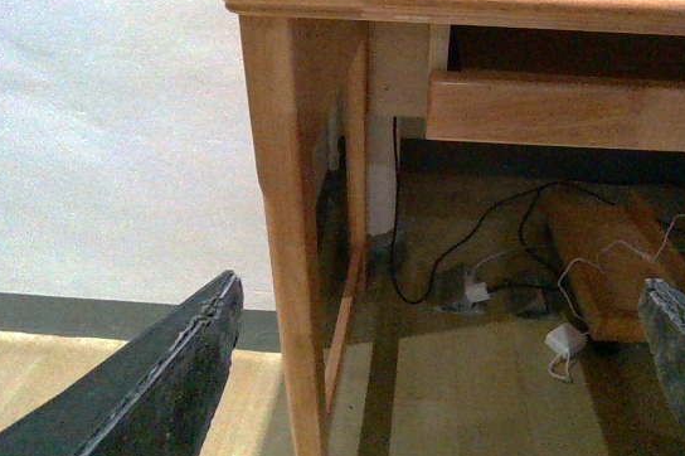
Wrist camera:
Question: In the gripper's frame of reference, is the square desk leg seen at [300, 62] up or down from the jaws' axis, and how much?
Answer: Down 1.4 inches.

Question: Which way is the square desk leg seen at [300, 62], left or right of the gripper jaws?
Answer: Left.

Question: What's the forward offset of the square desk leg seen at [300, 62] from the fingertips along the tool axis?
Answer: Approx. 11.5 inches.

